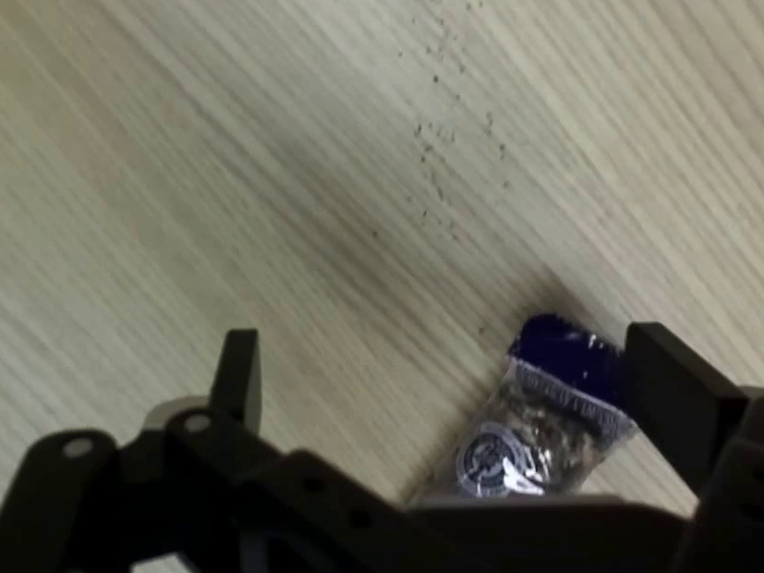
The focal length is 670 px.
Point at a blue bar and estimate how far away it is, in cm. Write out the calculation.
Pixel: (529, 432)
Edges: (488, 398), (602, 461)
Apparent size = sqrt((602 - 488)**2 + (461 - 398)**2) = 130 px
Actual size ~ 3.6 cm
Depth = focal length * actual size / apparent size = 670 * 3.6 / 130 = 18.6 cm
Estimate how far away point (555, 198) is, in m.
0.192
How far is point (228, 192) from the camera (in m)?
0.197
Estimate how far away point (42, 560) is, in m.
0.082
